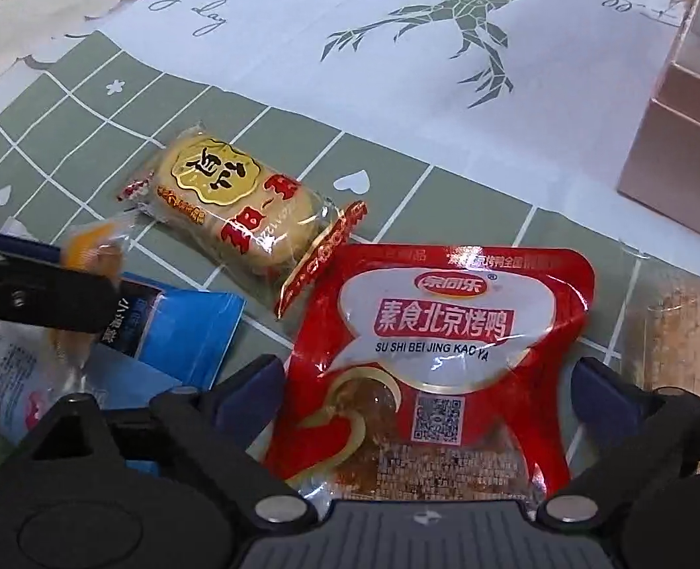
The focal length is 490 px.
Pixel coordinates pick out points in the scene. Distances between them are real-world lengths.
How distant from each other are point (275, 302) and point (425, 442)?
0.080 meters

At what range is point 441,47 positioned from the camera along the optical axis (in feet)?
0.842

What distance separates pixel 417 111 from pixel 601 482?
0.204 m

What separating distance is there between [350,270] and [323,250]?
17mm

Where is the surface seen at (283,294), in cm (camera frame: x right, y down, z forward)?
(-2.3, 0.4, 17.1)

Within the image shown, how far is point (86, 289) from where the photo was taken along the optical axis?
0.136m

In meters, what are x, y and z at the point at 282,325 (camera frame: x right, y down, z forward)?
(-0.025, 0.015, 0.177)

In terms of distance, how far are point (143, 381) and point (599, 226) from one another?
182mm

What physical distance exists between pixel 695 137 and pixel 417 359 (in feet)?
0.426

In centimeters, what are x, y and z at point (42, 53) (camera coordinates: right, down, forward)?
(-28.4, -19.3, 34.3)

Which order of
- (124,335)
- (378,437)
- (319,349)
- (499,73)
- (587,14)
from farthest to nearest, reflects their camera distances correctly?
(587,14) > (499,73) > (124,335) > (319,349) > (378,437)

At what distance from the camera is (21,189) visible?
0.241m

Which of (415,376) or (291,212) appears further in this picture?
(291,212)

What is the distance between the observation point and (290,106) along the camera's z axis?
24.2 centimetres

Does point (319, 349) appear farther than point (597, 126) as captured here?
No

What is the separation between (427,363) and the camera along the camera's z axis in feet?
0.419

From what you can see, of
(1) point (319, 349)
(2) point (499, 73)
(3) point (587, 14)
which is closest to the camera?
(1) point (319, 349)

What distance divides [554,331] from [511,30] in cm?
21.8

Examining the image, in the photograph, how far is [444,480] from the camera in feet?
0.369

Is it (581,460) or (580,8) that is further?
(580,8)

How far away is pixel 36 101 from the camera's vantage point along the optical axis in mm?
264

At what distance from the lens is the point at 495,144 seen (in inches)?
8.31

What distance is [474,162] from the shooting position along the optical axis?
0.207 metres
